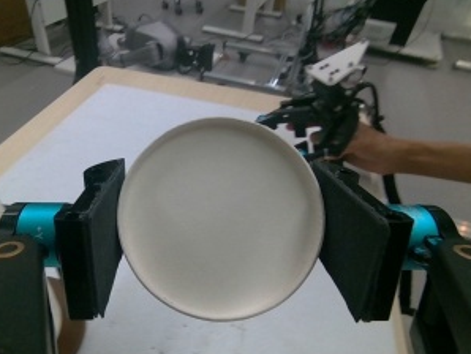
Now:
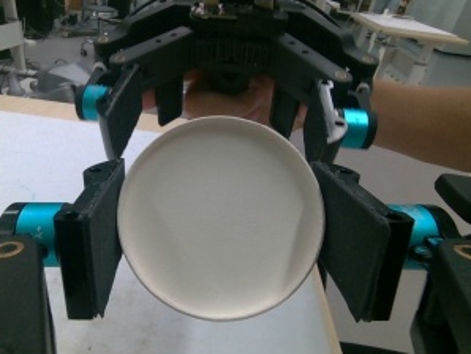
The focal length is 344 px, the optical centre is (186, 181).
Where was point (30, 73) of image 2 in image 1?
[116, 28]
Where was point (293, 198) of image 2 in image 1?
moved
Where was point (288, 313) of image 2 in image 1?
hidden
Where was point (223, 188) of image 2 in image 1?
moved
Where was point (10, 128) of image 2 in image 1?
[131, 103]
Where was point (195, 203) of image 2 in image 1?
moved
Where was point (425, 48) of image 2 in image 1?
out of view
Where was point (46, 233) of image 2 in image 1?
on the gripper
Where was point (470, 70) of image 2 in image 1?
out of view
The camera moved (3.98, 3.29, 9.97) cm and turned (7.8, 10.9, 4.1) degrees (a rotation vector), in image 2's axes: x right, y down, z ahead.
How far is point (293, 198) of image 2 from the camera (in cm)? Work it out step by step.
Match in image 1: it moved, so can't triangulate
Depth ~ 9.4 cm
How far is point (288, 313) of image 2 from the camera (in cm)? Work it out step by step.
Match in image 1: hidden, so can't triangulate
Depth ~ 29.4 cm
